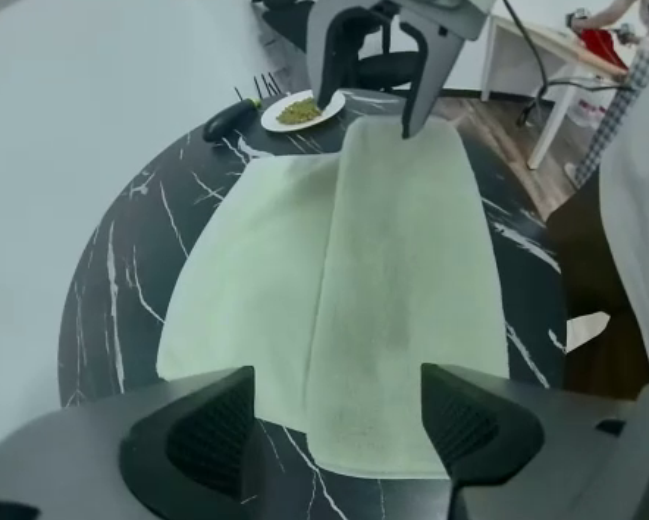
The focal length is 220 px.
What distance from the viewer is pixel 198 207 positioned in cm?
30.6

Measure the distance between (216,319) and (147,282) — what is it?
152mm

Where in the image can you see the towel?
[367, 116]

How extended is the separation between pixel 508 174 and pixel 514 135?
167.7 centimetres

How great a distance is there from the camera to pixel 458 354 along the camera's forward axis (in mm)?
146

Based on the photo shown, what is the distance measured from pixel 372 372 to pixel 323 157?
0.868 ft

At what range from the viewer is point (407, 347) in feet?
0.519

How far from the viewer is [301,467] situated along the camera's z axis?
13.4cm

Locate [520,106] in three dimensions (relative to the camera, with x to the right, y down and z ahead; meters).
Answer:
(1.714, -1.385, 1.315)

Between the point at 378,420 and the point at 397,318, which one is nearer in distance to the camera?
the point at 378,420

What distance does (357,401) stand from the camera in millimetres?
148

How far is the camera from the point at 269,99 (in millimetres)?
448

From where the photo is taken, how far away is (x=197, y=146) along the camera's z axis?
416 mm

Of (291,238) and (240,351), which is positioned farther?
(291,238)

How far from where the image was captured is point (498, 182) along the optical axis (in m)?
0.212

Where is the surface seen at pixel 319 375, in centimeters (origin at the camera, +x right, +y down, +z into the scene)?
(-0.5, 9.1, 16.4)

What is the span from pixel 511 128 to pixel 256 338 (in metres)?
2.070

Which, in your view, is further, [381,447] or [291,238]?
[291,238]
